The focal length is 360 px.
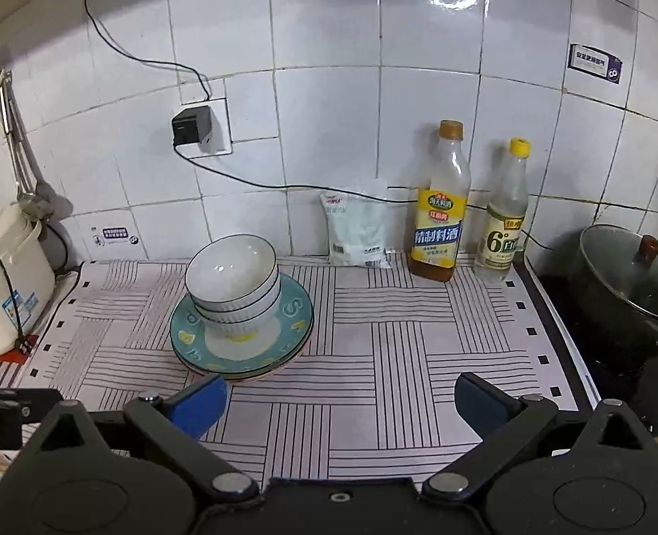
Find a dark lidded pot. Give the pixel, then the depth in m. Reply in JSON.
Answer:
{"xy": [635, 288], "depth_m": 0.418}

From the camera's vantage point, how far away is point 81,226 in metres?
0.605

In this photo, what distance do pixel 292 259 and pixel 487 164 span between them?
364mm

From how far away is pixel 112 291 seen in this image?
1.914ft

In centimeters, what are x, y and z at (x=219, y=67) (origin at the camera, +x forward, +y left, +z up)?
(44.3, 15.5, 28.5)

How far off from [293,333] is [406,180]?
29.4 centimetres

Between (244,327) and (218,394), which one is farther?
(244,327)

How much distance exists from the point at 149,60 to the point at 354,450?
0.586m

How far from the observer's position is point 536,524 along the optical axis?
38 millimetres

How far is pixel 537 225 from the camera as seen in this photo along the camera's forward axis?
0.587 m

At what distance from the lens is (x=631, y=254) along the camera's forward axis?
442mm

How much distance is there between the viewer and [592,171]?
51.0 cm

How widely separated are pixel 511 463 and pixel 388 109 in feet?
1.653

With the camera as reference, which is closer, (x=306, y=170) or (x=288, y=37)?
(x=288, y=37)

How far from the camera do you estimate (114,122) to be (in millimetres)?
485

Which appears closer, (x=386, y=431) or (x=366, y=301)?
(x=386, y=431)

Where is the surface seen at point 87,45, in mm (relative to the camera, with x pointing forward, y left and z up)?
(394, 375, 354)

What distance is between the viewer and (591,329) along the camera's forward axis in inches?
17.88
